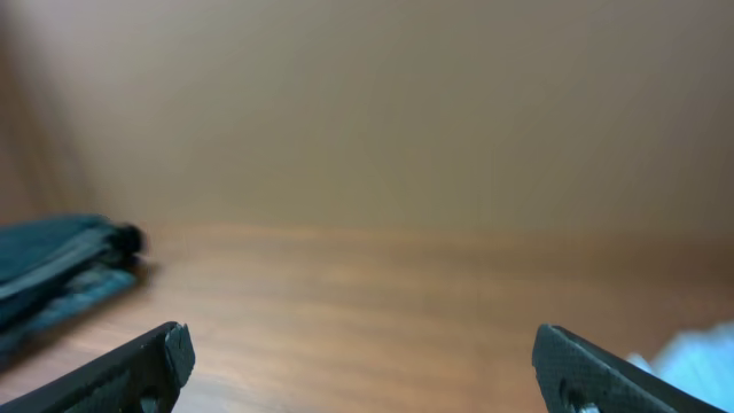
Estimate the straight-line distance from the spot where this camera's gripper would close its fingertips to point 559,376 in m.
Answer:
0.046

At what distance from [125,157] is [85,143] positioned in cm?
12.6

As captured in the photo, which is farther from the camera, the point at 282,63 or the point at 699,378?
the point at 282,63

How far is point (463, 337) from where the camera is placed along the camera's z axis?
406 millimetres

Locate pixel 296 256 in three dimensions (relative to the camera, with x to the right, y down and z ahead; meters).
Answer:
(-0.115, 0.088, 0.640)

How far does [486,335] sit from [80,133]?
3.262 feet

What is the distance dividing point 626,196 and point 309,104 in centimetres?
51.2

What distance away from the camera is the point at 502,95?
532 millimetres

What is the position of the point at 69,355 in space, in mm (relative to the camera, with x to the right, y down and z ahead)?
(-375, 191, 470)

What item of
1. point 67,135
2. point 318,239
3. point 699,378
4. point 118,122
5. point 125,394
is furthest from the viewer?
point 67,135

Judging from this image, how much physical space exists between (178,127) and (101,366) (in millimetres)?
803

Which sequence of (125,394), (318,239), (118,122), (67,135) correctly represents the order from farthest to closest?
1. (67,135)
2. (118,122)
3. (318,239)
4. (125,394)

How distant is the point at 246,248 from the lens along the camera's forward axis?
699 mm

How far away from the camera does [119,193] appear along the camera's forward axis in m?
0.922

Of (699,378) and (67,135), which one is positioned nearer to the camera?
(699,378)

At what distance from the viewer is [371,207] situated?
0.685 metres

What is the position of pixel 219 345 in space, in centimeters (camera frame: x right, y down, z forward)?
(-17.4, 17.0, 44.7)

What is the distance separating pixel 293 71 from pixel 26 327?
1.748 feet

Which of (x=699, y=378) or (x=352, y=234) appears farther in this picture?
(x=352, y=234)

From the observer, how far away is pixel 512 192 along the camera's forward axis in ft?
1.918

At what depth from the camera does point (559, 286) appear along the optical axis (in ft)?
1.524

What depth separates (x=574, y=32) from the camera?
47.3cm

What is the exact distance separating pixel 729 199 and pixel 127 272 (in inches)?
35.69

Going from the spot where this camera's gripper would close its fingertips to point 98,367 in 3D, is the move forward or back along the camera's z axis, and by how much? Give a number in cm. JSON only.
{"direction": "back", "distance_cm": 2.9}

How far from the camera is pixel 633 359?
347 millimetres

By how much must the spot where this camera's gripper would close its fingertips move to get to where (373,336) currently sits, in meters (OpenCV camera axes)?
(0.011, 0.116, 0.332)

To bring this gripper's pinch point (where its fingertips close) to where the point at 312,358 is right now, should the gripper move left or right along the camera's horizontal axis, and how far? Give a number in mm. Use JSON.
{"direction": "left", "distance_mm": 56}
